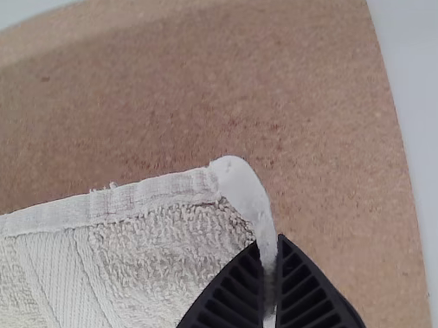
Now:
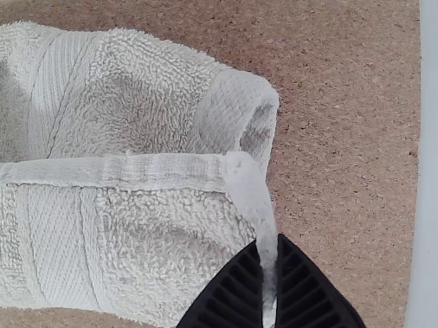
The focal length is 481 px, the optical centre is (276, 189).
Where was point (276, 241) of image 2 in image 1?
moved
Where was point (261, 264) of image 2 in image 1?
moved
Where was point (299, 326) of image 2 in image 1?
on the gripper
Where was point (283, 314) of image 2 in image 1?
on the gripper
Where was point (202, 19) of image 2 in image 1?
hidden
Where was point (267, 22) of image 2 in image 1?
hidden
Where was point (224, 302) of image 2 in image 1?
on the gripper
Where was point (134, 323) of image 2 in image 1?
out of view
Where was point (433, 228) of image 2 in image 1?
out of view
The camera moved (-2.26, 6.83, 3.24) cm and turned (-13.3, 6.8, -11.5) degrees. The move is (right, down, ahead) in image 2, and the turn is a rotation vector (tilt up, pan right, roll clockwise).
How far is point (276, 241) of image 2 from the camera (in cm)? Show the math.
In image 1: it moved, so can't triangulate
Estimated depth: about 13.7 cm
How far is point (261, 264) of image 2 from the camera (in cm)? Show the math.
In image 1: it moved, so can't triangulate
Estimated depth: about 13.4 cm
